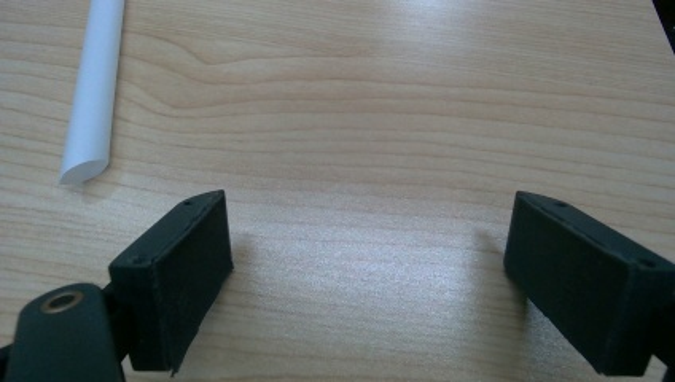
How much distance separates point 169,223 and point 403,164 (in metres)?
0.077

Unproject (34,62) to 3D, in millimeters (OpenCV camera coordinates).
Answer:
(-126, -53, 143)

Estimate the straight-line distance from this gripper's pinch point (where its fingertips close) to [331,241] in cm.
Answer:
1.5

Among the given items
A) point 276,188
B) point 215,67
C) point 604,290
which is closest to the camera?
point 604,290

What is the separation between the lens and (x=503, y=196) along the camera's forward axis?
0.115 metres

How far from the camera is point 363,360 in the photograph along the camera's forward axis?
9.2cm

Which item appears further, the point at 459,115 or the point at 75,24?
the point at 75,24

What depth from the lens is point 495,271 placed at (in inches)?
4.08

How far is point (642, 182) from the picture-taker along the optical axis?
11.7 cm

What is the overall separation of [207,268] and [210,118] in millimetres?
70

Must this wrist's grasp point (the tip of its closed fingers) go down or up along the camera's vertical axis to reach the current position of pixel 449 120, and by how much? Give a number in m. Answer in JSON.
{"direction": "up", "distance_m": 0.033}

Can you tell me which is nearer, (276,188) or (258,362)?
(258,362)

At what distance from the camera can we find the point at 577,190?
116 mm

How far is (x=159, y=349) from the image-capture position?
0.062 meters

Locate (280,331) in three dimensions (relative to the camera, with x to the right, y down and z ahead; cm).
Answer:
(-1.5, 3.9, 9.5)

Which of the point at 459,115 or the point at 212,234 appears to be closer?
the point at 212,234

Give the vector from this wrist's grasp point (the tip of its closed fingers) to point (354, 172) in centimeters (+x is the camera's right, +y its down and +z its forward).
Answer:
(-0.3, -1.3, 0.6)

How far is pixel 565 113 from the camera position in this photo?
0.130m

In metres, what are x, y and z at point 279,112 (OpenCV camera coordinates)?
(-0.022, -0.029, 0.130)

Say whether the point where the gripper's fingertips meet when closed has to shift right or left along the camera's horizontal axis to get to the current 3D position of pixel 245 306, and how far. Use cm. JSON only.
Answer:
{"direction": "left", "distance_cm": 3.5}

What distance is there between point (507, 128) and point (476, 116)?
0.012 meters

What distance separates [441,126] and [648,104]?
8.3 cm

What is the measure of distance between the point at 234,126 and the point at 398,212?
0.067m

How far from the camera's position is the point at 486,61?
143 millimetres

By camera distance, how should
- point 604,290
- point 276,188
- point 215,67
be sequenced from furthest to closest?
1. point 215,67
2. point 276,188
3. point 604,290

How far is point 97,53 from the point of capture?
13.4 cm

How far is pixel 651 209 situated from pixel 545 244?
7.0cm
